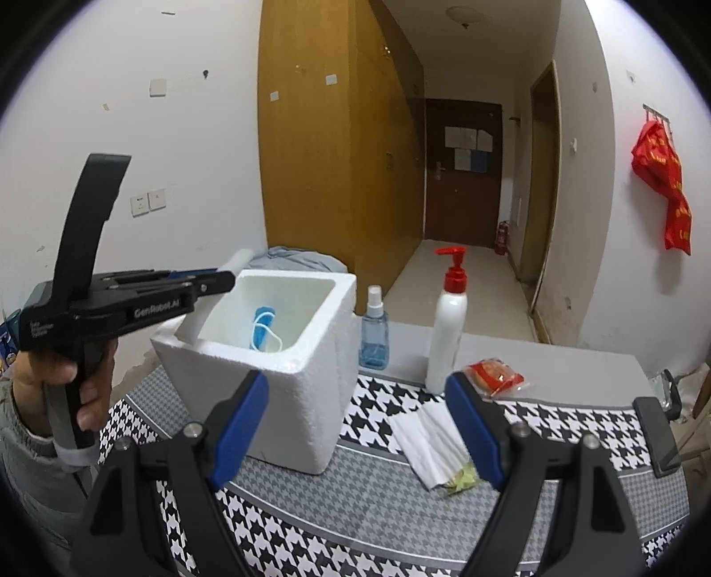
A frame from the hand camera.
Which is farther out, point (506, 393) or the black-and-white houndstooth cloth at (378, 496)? point (506, 393)
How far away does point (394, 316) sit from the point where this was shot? approx. 6.5 ft
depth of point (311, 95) approx. 3.6 ft
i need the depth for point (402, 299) approx. 7.1 ft
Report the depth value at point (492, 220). approx. 10.6 ft
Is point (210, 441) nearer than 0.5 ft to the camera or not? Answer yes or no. yes
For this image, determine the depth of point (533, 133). approx. 5.8 ft
